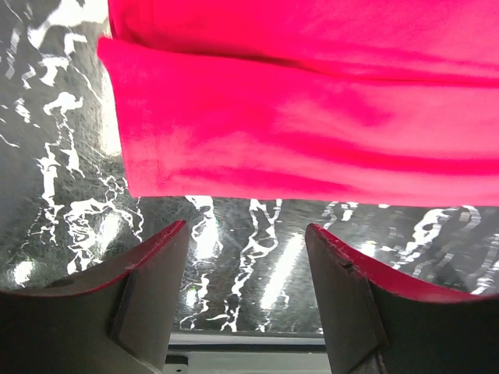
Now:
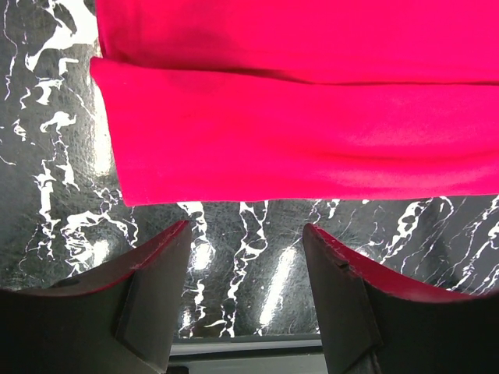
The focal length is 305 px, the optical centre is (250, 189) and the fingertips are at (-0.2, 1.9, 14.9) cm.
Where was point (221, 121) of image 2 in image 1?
[235, 114]
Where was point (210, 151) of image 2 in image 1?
[221, 144]
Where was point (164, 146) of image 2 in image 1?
[173, 136]
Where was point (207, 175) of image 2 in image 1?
[217, 169]
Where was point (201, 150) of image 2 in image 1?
[212, 143]
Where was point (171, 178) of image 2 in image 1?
[180, 170]
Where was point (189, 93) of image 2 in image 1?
[203, 80]
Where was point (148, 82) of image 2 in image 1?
[160, 66]
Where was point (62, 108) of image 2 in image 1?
[68, 89]
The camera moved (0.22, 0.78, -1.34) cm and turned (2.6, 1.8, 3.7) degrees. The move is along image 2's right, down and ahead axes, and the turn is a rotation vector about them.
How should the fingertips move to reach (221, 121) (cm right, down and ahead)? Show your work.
Match in image 1: (235, 114)
Lens distortion: small
Without the rotation = (235, 114) rotated by (-2.6, -1.8, -3.7) degrees = (221, 130)
Parallax in y = 130 - 121 = 9 px, too small to triangulate
Depth by eye ≈ 20.4 cm
Right of the camera = (x - centre x) · depth / focal length = (221 - 250) · 20.4 / 305 = -1.9 cm
Down from the camera = (y - centre y) · depth / focal length = (121 - 189) · 20.4 / 305 = -4.5 cm
From the fingertips = (right, down, depth) - fingertips = (-1.9, -4.5, 20.4) - (-0.2, 1.9, 14.9) = (-1.7, -6.4, 5.5) cm
Between the fingers? no
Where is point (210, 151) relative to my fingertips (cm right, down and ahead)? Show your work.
Match in image 1: (221, 144)
Lens distortion: small
Without the rotation = (221, 144) rotated by (-2.6, -1.8, -3.7) degrees = (209, 160)
Parallax in y = 160 - 151 = 9 px, too small to triangulate
Depth by eye ≈ 21.3 cm
Right of the camera = (x - centre x) · depth / focal length = (210 - 250) · 21.3 / 305 = -2.8 cm
Down from the camera = (y - centre y) · depth / focal length = (151 - 189) · 21.3 / 305 = -2.7 cm
From the fingertips = (right, down, depth) - fingertips = (-2.8, -2.7, 21.3) - (-0.2, 1.9, 14.9) = (-2.6, -4.6, 6.4) cm
Between the fingers? no
